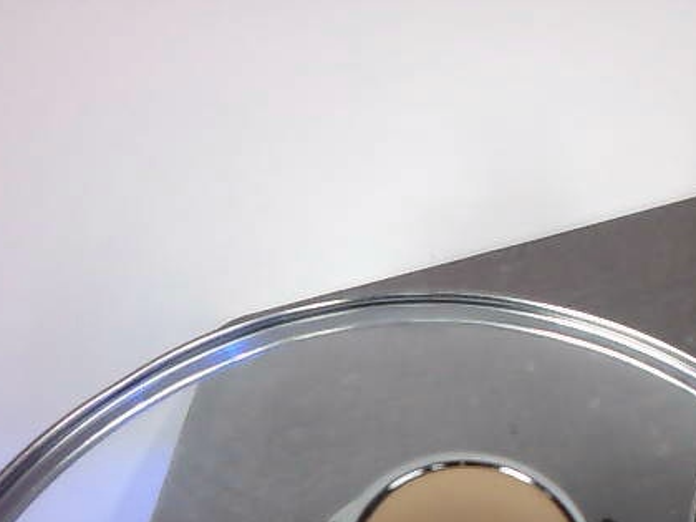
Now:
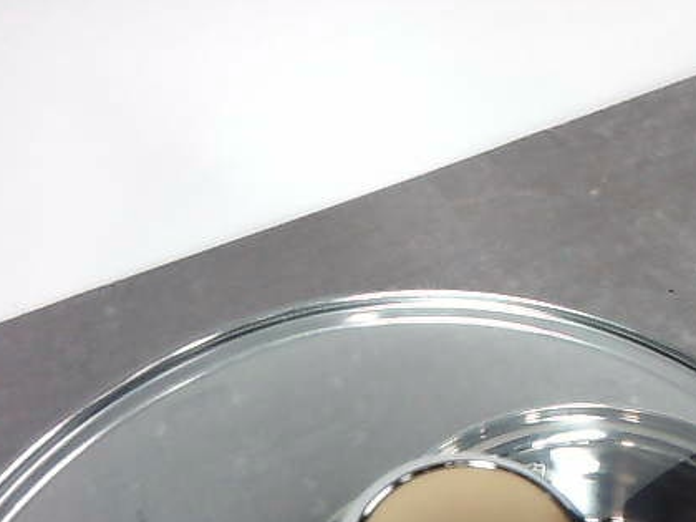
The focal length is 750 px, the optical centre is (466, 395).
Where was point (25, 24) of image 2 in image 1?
[493, 25]
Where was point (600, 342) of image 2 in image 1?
out of view
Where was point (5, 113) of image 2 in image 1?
[464, 99]
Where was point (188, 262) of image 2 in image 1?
[569, 235]
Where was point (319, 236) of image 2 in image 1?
[689, 220]
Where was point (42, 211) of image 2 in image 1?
[471, 181]
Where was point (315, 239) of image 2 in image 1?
[685, 222]
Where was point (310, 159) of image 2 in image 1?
[695, 149]
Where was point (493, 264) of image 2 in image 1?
out of view
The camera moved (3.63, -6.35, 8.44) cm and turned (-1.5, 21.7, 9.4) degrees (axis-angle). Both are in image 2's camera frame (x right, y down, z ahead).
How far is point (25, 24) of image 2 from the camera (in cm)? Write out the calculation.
In image 1: (493, 25)
Lens distortion: small
Without the rotation = (493, 25) rotated by (1.5, -21.7, -9.4) degrees = (127, -5)
Disparity in x = 127 - 25 = 102 px
Pixels from centre = 127 - 466 = -339 px
Depth = (focal length * move right - pixels from centre * move ahead) / disparity = (750 * 3.63 - (-339) * 8.44) / 102 = (2722.5 - (-2861.16)) / 102 = 5583.66 / 102 = 54.7 cm
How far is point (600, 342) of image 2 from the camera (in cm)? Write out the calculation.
In image 1: out of view, so can't triangulate
Depth: about 19.7 cm
